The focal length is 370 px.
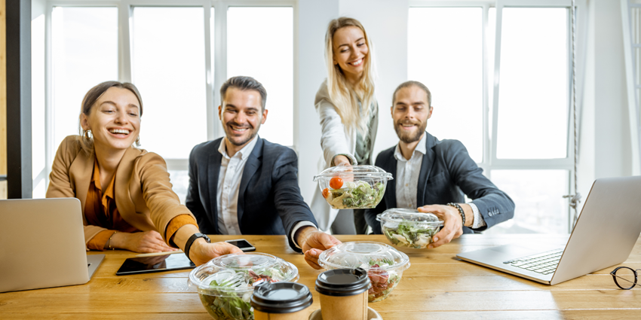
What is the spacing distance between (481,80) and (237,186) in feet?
9.79

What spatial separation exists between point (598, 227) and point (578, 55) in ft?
11.1

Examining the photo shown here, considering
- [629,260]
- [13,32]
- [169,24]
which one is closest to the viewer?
[629,260]

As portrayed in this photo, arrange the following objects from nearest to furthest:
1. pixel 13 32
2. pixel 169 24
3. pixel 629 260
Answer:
1. pixel 629 260
2. pixel 13 32
3. pixel 169 24

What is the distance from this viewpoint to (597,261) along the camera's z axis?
3.72 feet

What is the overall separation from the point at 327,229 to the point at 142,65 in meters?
2.55

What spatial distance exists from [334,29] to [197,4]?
196 centimetres

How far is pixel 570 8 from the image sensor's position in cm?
376

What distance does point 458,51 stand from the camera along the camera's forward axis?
3877 mm

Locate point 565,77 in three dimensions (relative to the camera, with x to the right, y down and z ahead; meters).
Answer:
(2.51, -0.85, 3.83)

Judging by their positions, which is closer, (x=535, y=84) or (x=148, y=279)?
(x=148, y=279)

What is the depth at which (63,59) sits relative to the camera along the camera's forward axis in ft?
12.3

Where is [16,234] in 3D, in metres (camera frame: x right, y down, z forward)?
(-0.77, 0.19, 0.95)

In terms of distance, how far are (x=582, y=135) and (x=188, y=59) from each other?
4.00 m

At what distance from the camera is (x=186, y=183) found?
3859 mm

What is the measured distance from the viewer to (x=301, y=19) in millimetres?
3373

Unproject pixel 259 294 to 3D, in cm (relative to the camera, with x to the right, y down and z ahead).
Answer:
(-10, 22, 60)

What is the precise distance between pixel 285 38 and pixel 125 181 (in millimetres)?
2577

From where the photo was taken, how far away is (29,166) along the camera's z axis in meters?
1.72

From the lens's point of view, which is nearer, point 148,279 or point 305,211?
point 148,279

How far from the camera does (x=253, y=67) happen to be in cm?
379

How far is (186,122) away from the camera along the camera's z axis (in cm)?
377
